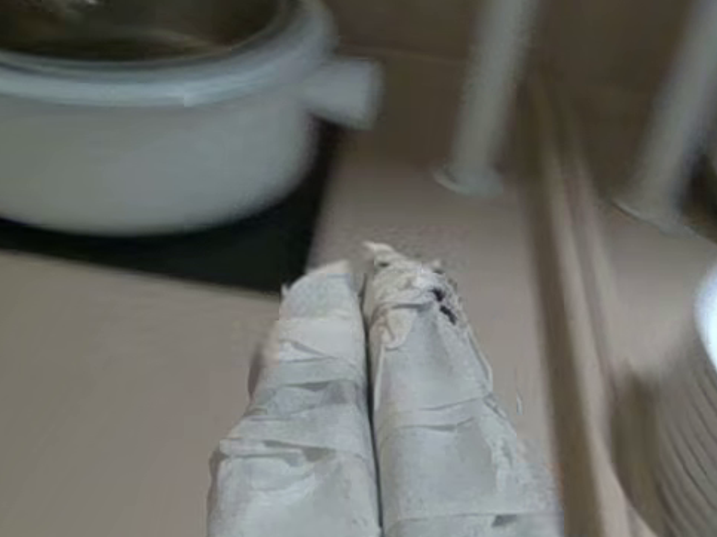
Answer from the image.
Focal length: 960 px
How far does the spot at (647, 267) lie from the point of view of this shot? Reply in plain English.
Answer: Estimated at 0.699 m.
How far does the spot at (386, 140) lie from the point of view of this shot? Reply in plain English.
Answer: Estimated at 0.802 m.
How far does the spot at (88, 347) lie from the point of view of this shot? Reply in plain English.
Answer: Estimated at 0.537 m.
